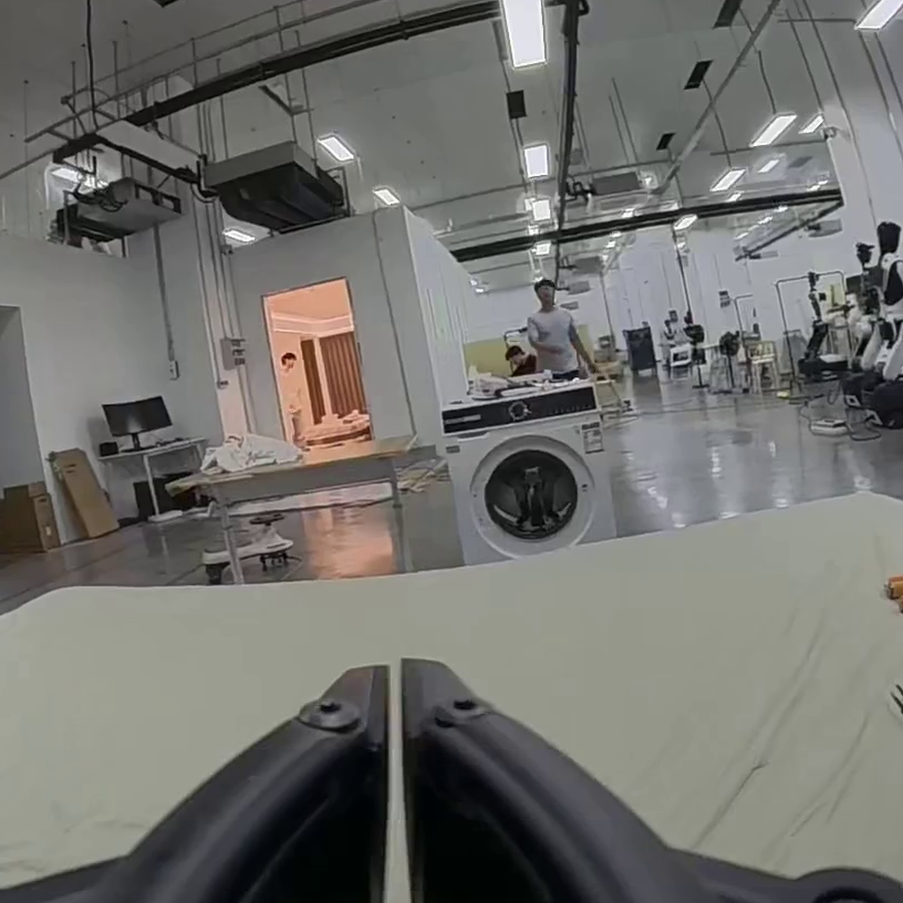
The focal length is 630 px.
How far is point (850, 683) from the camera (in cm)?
50.5
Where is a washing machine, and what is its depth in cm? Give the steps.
Pixel: (528, 450)
Edge pixels: (453, 481), (603, 460)
Size in the image = √((603 − 453)² + (481 − 460)²) = 151 px
Real size ≈ 56.7 cm
Distance from the camera = focal length × real size ÷ size in the image = 630 × 56.7 ÷ 151 = 236.6 cm
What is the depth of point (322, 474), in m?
2.396
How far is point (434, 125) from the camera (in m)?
8.656
